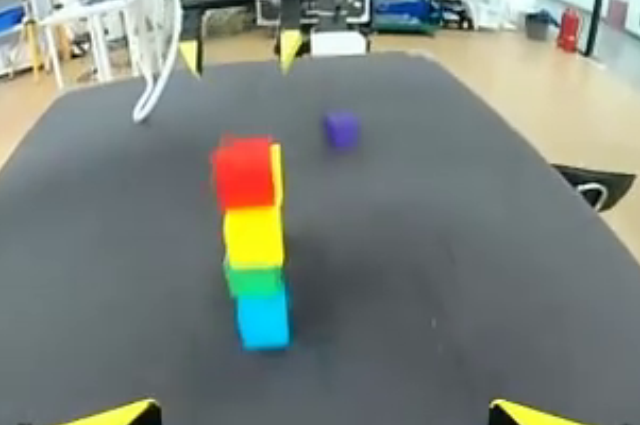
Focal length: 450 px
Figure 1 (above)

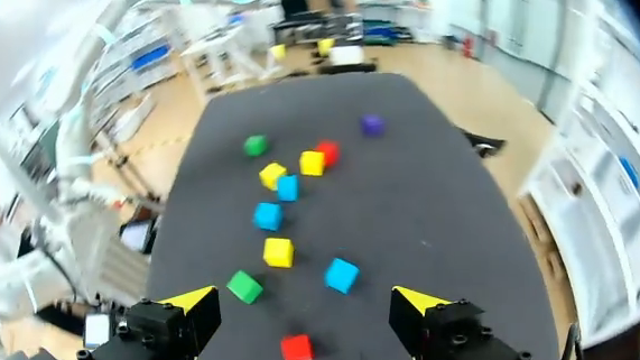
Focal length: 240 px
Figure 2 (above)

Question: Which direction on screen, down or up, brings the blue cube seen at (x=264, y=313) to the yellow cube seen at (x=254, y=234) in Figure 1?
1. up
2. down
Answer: 1

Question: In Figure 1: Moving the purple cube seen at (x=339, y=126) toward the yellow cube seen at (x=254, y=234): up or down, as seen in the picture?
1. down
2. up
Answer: 1

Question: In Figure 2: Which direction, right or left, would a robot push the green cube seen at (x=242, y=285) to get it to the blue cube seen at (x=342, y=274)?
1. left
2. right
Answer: 2

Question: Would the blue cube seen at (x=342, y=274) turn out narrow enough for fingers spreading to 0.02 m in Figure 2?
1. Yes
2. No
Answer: 2

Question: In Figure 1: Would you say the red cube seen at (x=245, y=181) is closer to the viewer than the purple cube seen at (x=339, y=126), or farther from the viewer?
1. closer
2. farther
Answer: 1

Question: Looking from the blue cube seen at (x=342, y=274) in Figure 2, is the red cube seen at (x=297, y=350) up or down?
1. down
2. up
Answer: 1

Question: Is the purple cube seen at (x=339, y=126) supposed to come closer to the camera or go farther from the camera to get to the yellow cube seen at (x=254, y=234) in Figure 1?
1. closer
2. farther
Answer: 1

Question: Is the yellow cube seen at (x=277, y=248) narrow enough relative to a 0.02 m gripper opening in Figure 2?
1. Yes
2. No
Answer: 2

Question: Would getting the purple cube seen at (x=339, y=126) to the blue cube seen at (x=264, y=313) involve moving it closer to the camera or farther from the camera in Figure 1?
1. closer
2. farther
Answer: 1

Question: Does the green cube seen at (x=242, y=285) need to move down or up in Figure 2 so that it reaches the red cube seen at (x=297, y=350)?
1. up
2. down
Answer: 2

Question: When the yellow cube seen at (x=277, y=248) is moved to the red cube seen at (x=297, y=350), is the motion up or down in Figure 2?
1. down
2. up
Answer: 1

